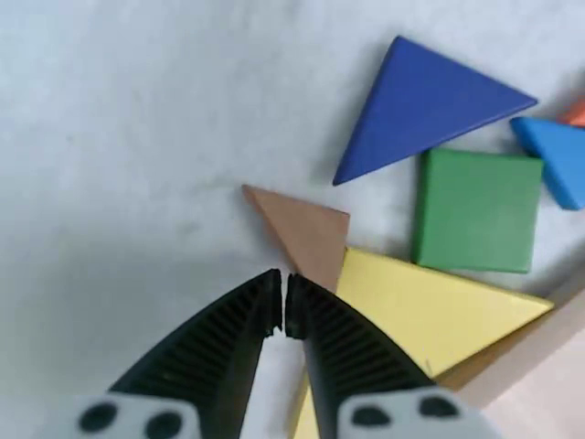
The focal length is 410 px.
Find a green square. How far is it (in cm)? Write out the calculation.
Location: (478, 198)
Endpoints: (418, 206), (534, 217)
Size in the image = sqrt((534 - 418)^2 + (217 - 206)^2) = 117 px
Real size: about 4.0 cm
Distance from the camera = focal length * real size / size in the image = 410 * 4.0 / 117 = 14.0 cm
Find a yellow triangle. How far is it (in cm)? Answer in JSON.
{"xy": [441, 315], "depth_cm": 14.6}
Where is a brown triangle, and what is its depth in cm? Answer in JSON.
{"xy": [309, 230], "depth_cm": 14.2}
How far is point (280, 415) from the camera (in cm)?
15.9
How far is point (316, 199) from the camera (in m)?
0.148
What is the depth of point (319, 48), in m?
0.143
